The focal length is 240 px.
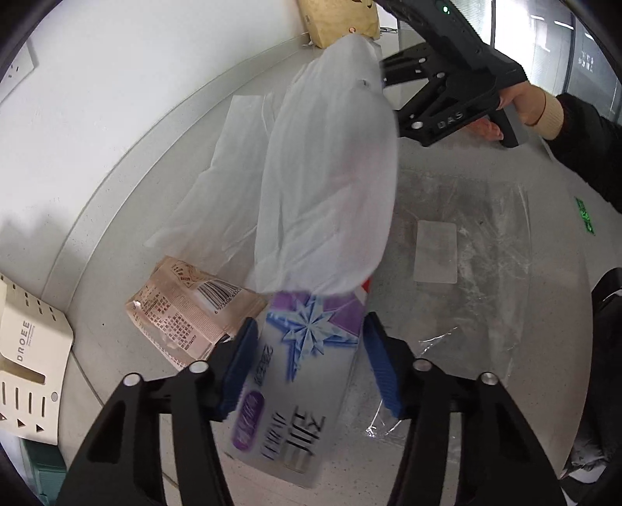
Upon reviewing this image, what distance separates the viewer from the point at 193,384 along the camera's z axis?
68 mm

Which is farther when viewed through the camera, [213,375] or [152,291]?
[152,291]

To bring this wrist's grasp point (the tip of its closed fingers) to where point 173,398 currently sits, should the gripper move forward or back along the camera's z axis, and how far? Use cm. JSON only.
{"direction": "back", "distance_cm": 7.1}

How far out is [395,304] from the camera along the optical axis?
0.151 m

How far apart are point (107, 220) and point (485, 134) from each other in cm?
52.6

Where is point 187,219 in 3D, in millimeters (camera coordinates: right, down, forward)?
(-132, -43, 233)

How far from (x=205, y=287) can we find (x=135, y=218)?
0.211m

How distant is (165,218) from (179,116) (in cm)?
25.2

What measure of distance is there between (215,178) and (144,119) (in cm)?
22.8

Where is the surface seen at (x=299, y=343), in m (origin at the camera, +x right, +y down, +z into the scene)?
(-0.005, 0.040, 0.111)

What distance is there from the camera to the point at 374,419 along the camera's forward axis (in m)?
0.118

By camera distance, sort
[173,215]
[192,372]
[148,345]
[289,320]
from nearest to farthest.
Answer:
[192,372] < [289,320] < [148,345] < [173,215]

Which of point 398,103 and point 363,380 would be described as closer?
point 363,380

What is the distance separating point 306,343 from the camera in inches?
4.31

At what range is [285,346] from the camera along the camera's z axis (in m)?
0.111

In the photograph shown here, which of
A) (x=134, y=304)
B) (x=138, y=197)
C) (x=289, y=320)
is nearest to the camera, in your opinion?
(x=289, y=320)

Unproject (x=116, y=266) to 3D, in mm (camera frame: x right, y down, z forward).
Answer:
(-243, 9, 227)

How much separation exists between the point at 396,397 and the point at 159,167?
422 millimetres

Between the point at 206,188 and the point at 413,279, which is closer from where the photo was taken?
the point at 413,279

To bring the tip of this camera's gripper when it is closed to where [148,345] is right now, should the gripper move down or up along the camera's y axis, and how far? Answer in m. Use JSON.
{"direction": "down", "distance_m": 0.042}

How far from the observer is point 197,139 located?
1.084 ft

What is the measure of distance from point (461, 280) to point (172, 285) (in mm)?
204

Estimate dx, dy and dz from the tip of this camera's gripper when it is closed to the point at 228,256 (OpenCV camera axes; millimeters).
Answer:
(-69, -37, 67)

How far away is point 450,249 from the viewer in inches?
6.37

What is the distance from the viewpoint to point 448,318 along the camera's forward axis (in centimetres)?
13.8

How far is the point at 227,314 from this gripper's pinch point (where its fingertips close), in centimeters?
6.2

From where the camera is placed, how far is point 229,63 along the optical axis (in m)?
0.398
